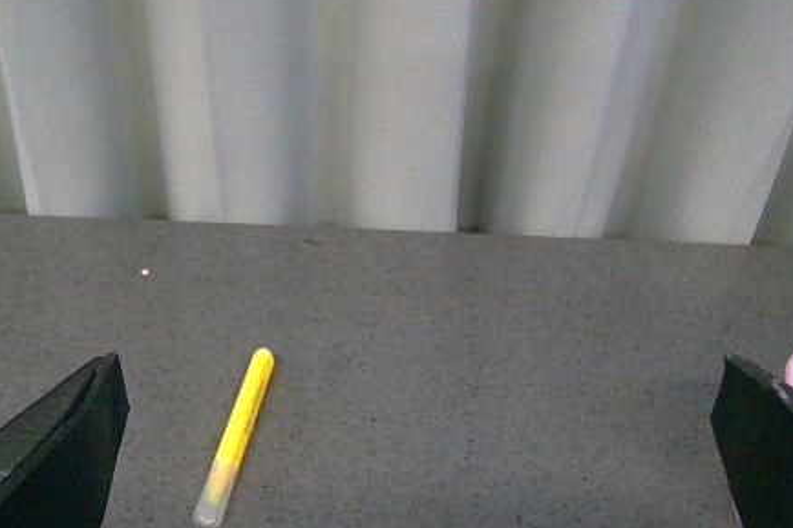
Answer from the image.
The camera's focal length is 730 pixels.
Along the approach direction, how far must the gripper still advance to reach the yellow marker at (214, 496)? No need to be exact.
20 cm
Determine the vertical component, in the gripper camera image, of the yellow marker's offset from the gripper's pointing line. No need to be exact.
down 26 cm
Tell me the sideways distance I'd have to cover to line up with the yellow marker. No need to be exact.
left 8 cm
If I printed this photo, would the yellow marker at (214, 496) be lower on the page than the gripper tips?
yes
